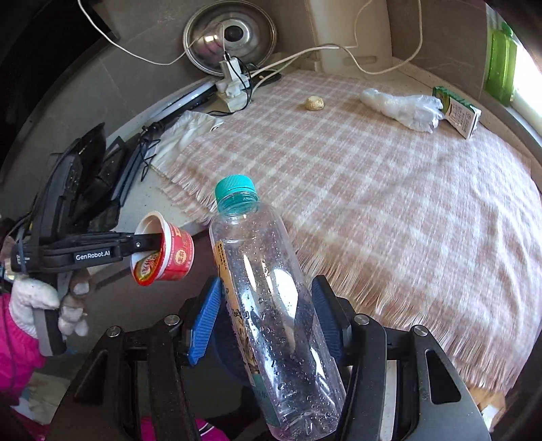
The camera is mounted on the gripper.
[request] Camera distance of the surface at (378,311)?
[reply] 5.9 inches
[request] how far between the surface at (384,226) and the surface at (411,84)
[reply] 20.3 inches
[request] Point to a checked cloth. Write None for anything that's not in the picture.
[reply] (389,189)
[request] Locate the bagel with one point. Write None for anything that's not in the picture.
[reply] None
